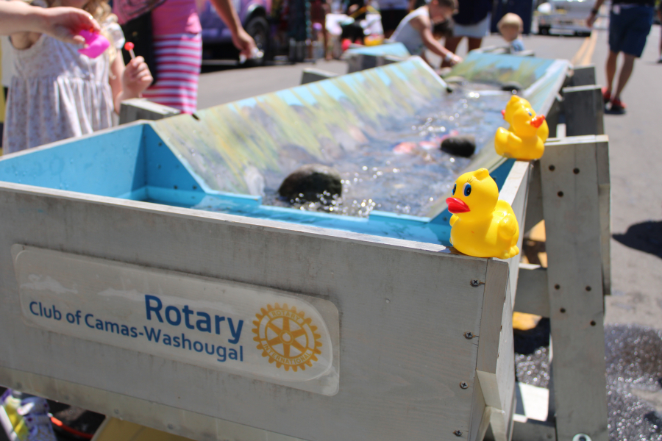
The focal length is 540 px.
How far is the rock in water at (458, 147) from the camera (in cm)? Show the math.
Endpoints: (440, 146), (475, 146)
True size ≈ 21.9 cm
Size in pixels = 475 - 440 = 35 px
Distance from the camera = focal length × true size / size in pixels = 540 × 21.9 / 35 = 337.9 cm
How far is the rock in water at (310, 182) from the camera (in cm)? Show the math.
Endpoints: (279, 188), (342, 188)
True size ≈ 30.5 cm
Size in pixels = 342 - 279 = 63 px
Distance from the camera = focal length × true size / size in pixels = 540 × 30.5 / 63 = 261.4 cm
